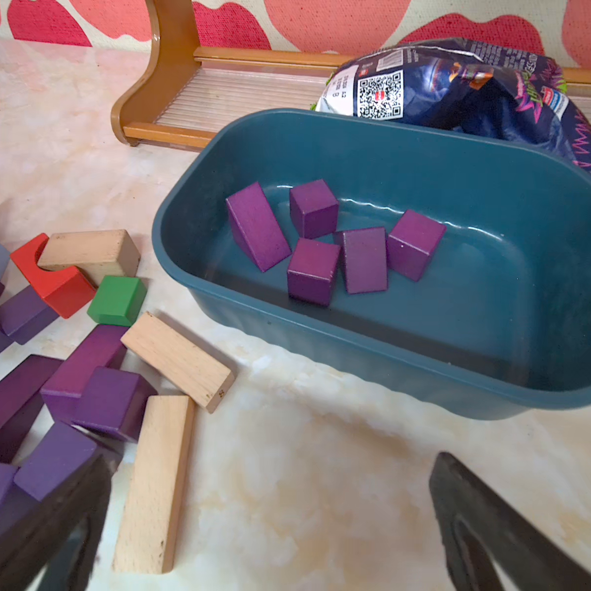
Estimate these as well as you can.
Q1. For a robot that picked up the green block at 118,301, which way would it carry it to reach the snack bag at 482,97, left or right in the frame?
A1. right

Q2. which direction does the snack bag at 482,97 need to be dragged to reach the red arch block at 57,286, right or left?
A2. left

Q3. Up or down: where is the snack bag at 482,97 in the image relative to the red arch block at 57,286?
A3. up

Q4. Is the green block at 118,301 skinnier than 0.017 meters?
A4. nope

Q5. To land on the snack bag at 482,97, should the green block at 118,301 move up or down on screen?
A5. up

